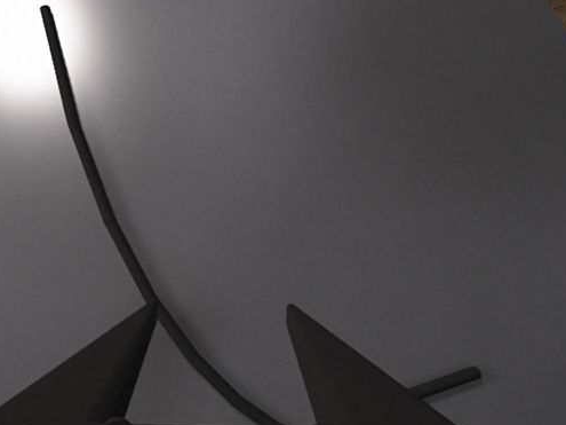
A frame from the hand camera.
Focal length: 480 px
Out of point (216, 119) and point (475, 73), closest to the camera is point (216, 119).
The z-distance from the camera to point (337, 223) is 292 millimetres.
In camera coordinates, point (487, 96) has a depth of 333 millimetres.
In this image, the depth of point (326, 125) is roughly 302 millimetres.
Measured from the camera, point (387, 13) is 326 millimetres away.
